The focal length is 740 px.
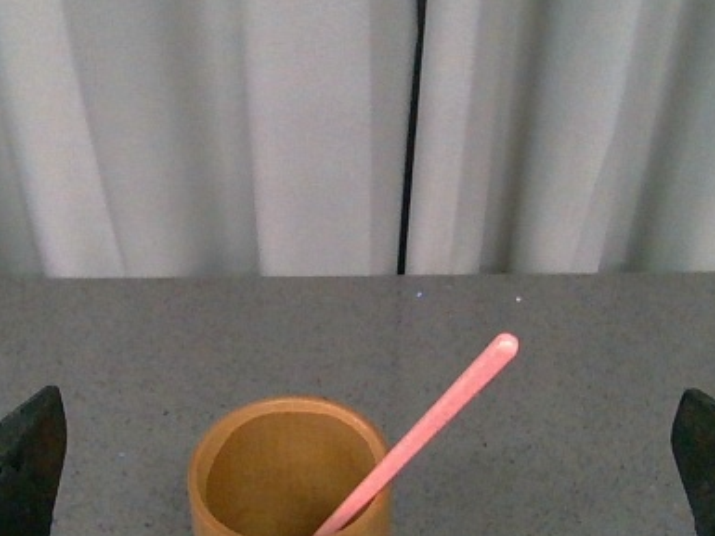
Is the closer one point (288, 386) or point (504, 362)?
point (504, 362)

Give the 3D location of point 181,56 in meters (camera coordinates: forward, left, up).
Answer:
(0.561, 0.137, 0.165)

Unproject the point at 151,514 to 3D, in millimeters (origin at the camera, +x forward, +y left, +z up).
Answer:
(428, 121, -145)

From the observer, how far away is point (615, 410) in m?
0.524

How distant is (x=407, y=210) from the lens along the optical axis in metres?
0.657

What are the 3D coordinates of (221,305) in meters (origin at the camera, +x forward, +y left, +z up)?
(0.623, 0.116, -0.032)

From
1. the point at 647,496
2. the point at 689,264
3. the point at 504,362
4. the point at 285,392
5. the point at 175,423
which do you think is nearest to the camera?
the point at 504,362

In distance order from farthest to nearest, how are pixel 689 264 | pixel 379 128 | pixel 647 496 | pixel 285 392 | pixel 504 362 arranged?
pixel 689 264 > pixel 379 128 > pixel 285 392 > pixel 647 496 > pixel 504 362

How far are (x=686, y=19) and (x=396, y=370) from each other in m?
0.363

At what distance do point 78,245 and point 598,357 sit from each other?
0.440 metres

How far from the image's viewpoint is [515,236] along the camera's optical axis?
0.689 m

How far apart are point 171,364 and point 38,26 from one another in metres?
0.270

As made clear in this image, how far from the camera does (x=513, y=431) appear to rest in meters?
0.501

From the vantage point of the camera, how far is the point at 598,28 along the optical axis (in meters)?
0.562

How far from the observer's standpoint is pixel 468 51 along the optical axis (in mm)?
548

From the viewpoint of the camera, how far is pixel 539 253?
682 mm

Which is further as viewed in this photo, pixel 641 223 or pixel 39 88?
pixel 641 223

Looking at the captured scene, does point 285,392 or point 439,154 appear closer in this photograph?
point 285,392

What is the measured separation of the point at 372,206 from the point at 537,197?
147mm

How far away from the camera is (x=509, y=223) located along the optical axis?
0.686 meters

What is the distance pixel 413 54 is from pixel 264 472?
1.182ft

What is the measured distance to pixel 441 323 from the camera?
0.609m

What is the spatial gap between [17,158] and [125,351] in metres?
0.197
